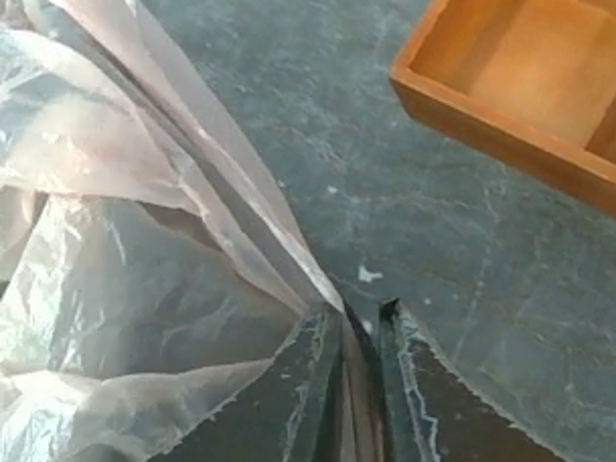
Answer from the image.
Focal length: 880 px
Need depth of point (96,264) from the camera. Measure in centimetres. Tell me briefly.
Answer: Relative to the camera, point (96,264) sits at a depth of 15.7 cm.
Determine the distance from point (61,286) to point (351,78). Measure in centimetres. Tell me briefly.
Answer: The distance of point (61,286) from point (351,78) is about 29.4 cm.
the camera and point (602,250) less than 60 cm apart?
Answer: Yep.
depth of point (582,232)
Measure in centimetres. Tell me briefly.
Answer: The distance between the lens and point (582,232) is 37.6 cm.
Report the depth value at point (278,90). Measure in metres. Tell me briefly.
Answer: Relative to the camera, point (278,90) sits at a depth of 0.445 m.
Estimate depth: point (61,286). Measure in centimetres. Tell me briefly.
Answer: The depth of point (61,286) is 16.0 cm.
